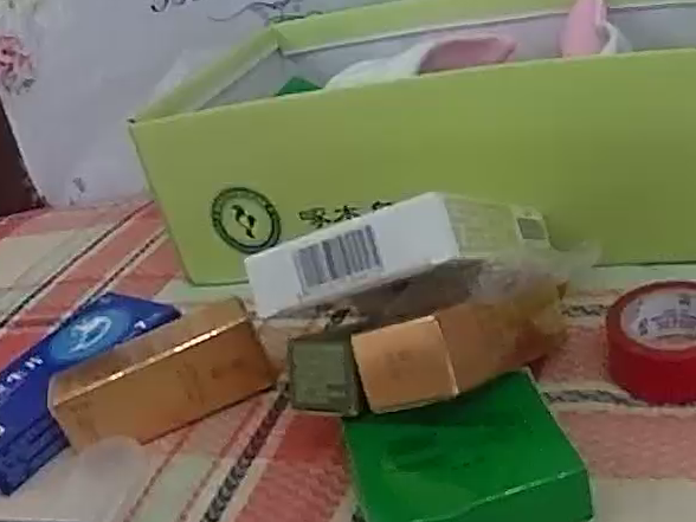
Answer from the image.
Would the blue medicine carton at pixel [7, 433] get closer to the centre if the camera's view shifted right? no
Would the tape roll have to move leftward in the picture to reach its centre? yes
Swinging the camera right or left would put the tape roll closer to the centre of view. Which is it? right
